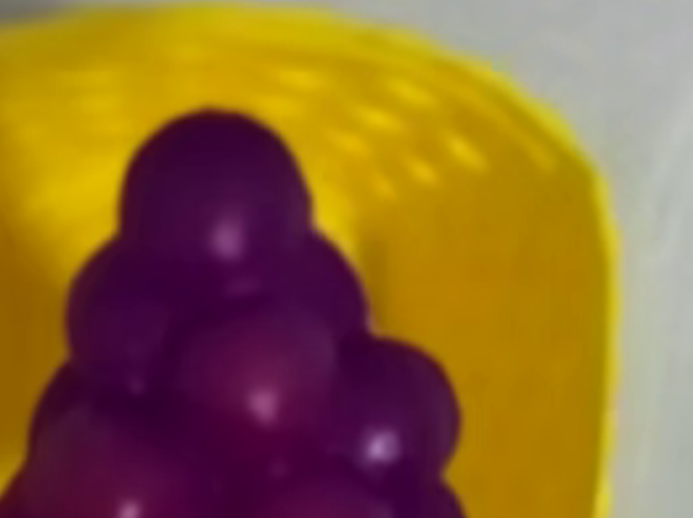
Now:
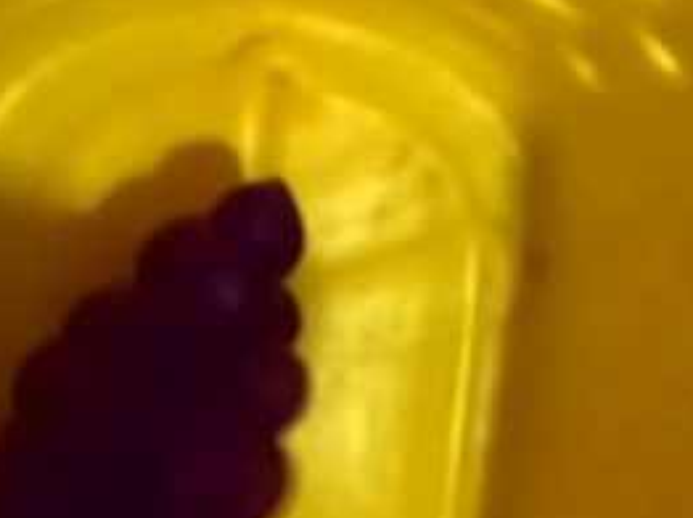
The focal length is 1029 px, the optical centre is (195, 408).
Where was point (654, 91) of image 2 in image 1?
[424, 192]
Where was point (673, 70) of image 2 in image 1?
[430, 177]
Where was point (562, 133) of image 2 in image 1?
[379, 232]
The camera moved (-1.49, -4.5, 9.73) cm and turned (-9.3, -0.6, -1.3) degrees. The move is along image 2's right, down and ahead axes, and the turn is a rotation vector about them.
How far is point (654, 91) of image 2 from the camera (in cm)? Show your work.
In image 1: (424, 192)
Lens distortion: too large to triangulate
Estimated depth ≈ 16.9 cm
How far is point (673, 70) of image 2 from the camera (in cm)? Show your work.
In image 1: (430, 177)
Lens distortion: too large to triangulate
Estimated depth ≈ 15.9 cm
